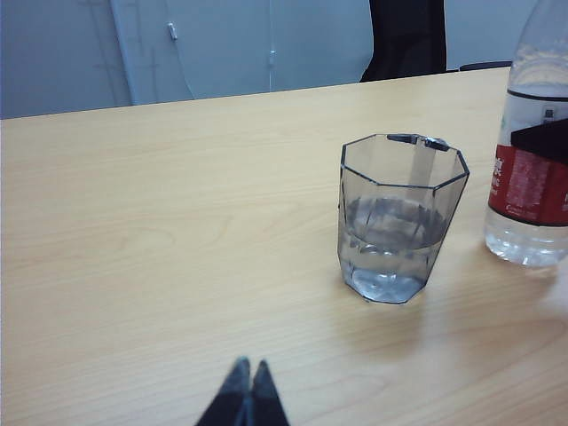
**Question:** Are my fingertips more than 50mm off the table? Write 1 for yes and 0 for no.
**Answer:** 1.

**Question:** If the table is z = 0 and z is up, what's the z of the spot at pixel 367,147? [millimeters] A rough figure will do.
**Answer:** 97mm.

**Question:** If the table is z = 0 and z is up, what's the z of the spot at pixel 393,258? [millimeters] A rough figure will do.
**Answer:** 43mm.

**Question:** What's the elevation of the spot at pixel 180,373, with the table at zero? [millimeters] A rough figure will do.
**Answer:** 0mm.

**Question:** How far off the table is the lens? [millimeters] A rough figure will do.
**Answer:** 215mm.

